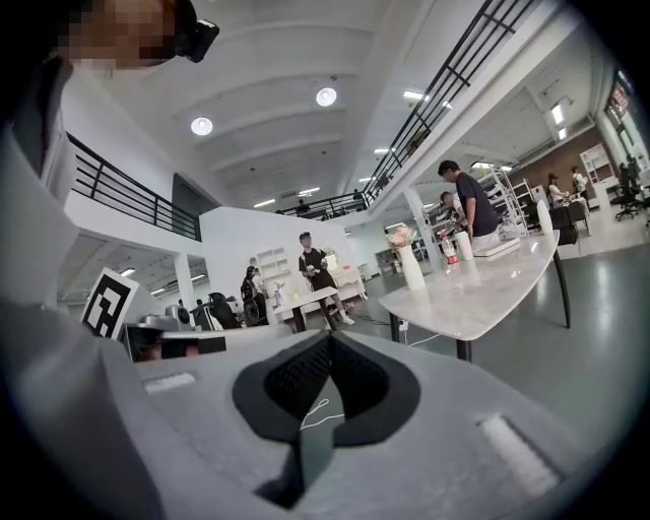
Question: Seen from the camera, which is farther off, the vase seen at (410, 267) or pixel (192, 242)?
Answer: pixel (192, 242)

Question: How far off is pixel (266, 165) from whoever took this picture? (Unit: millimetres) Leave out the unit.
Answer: 6125

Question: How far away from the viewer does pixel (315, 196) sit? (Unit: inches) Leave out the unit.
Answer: 378.6

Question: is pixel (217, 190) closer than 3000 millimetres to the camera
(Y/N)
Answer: N

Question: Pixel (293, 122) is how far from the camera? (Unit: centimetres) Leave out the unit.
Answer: 458.8

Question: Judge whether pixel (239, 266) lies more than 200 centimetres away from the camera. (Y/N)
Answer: Y

